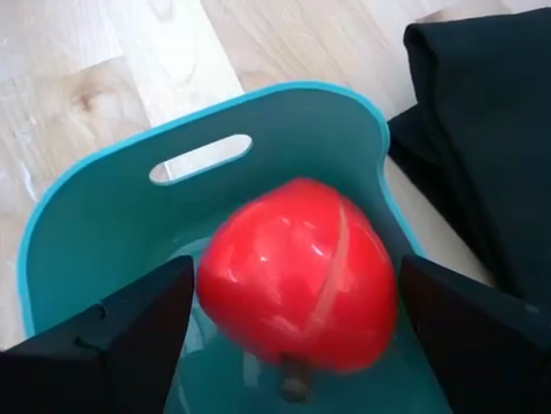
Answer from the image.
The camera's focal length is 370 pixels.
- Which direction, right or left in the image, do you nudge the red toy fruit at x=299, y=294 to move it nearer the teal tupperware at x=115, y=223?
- Left.
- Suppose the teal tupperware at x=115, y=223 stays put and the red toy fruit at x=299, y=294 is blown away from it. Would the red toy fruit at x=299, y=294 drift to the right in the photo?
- Yes.
